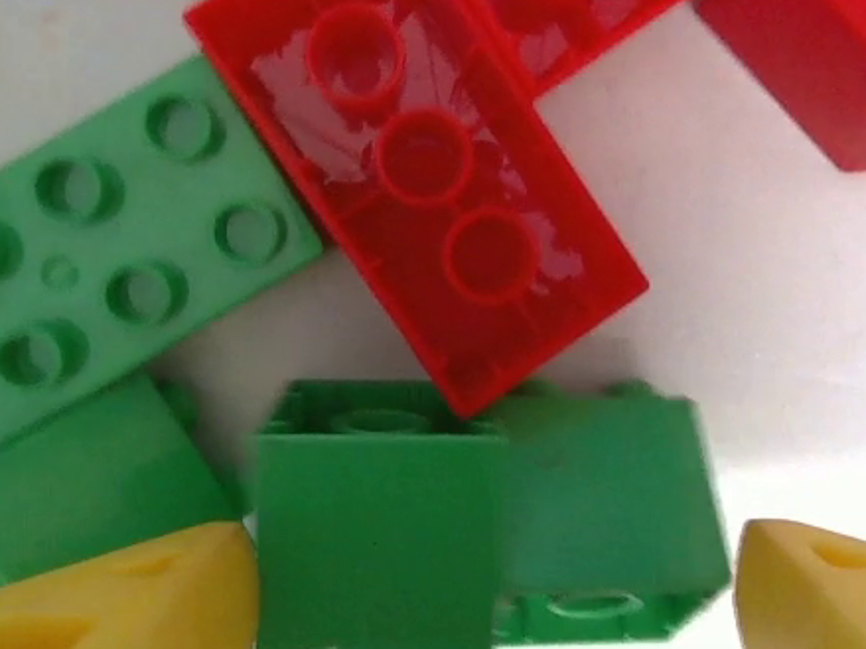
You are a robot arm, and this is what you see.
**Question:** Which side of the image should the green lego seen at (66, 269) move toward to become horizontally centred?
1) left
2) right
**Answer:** 2)

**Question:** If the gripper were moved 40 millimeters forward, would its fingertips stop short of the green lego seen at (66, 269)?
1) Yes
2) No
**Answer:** 2)

